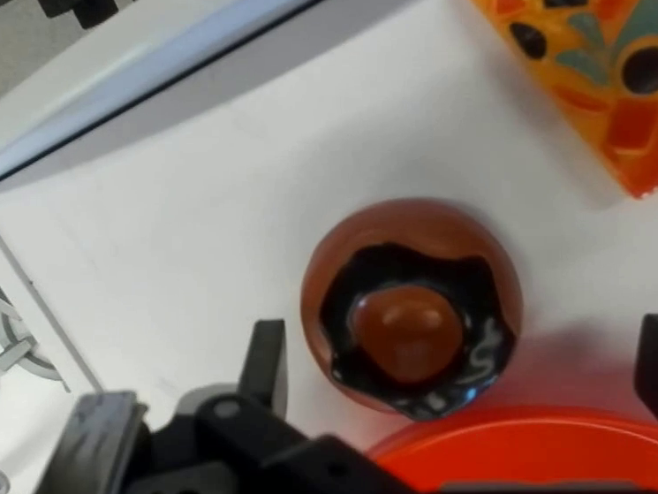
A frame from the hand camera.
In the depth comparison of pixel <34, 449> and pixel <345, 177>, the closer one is pixel <345, 177>.
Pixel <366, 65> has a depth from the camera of 6.8 inches.
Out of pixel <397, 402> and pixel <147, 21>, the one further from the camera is pixel <397, 402>.
